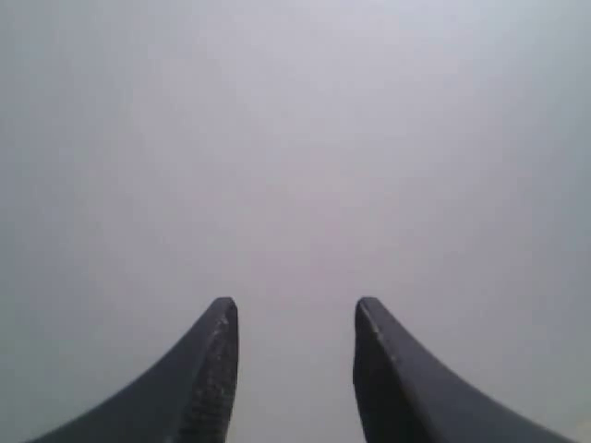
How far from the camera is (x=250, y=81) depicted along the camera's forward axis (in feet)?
1.824

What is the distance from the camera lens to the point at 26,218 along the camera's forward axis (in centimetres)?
55.6

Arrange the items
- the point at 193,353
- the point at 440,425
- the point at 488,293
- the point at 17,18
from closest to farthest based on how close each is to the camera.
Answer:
the point at 440,425 < the point at 193,353 < the point at 17,18 < the point at 488,293

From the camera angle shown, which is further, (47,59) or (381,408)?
(47,59)

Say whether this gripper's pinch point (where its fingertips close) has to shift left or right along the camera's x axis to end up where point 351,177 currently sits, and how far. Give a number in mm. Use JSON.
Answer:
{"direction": "right", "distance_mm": 75}

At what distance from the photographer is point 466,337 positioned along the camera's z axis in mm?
616

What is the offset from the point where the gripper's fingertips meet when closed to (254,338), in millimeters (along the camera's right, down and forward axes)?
(-52, 145, 485)

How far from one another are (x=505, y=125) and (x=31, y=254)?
61.5 centimetres

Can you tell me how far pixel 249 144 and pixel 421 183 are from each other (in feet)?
0.748

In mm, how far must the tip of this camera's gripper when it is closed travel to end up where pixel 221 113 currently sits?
471

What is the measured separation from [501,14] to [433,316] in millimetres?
395

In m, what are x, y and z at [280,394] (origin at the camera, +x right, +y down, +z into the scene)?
(-0.019, 0.256, 0.616)

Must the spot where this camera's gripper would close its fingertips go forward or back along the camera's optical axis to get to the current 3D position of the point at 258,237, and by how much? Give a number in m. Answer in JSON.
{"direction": "forward", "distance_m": 0.471}

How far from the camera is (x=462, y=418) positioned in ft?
0.223

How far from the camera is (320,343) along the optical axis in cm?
60.9

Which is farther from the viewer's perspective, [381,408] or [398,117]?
[398,117]

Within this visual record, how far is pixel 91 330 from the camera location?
1.916 feet

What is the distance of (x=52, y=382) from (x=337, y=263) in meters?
0.397

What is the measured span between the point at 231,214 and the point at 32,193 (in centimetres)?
23.6

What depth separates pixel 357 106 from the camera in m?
0.582

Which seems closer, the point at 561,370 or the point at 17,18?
the point at 17,18

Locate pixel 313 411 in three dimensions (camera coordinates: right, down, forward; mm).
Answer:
(26, 279, 619)

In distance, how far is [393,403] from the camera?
84 millimetres

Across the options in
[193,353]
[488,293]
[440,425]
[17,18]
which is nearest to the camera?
[440,425]

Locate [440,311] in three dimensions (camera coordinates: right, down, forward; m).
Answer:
(0.195, 0.143, 0.613)

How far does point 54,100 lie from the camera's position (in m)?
0.533

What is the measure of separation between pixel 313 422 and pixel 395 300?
20.0 cm
